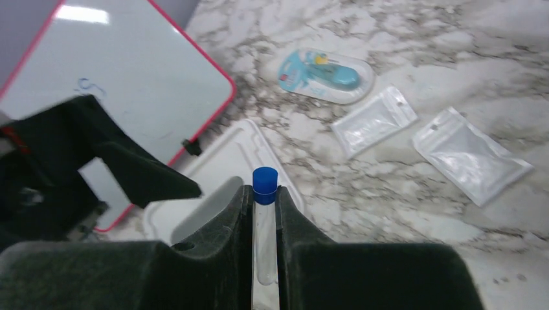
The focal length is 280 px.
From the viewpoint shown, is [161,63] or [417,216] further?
[161,63]

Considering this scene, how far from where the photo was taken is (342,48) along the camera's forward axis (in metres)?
0.43

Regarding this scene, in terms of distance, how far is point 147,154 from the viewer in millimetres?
228

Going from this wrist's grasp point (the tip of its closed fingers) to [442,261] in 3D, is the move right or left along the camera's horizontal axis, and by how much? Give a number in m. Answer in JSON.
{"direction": "right", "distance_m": 0.025}

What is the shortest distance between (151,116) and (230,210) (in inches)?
17.48

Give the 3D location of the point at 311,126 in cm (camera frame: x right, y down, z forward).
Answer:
(5.2, -4.5, 41.1)

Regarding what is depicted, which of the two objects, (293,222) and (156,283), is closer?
(156,283)

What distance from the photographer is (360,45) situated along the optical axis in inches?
16.16

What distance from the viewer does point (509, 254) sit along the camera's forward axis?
0.825 feet

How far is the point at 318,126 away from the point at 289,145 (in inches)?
2.07

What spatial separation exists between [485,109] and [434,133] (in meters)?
0.06

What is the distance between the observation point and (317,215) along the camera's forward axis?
362 millimetres

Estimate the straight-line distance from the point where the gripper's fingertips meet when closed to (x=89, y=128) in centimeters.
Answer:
16.0

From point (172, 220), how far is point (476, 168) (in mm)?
443

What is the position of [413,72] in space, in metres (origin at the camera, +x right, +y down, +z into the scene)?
(0.175, -0.108, 0.355)

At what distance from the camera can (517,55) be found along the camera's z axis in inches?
11.79

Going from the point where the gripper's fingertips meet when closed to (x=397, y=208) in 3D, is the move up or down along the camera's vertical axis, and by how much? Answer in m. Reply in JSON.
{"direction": "down", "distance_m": 0.040}

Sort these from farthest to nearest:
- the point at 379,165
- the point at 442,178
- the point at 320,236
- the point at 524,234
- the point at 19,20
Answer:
1. the point at 19,20
2. the point at 379,165
3. the point at 442,178
4. the point at 524,234
5. the point at 320,236

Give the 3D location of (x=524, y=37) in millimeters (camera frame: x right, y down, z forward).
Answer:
(269, -129, 301)

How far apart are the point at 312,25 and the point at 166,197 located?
1.262 feet

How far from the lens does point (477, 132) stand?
0.957 ft

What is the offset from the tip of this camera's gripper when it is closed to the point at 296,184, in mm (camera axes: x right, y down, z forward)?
(33, 20, 243)

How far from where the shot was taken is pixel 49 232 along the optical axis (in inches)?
7.43

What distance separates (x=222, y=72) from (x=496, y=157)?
15.23 inches

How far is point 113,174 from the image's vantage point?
0.767 feet

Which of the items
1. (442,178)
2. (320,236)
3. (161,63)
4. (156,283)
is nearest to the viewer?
(156,283)

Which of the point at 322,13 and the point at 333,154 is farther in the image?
the point at 322,13
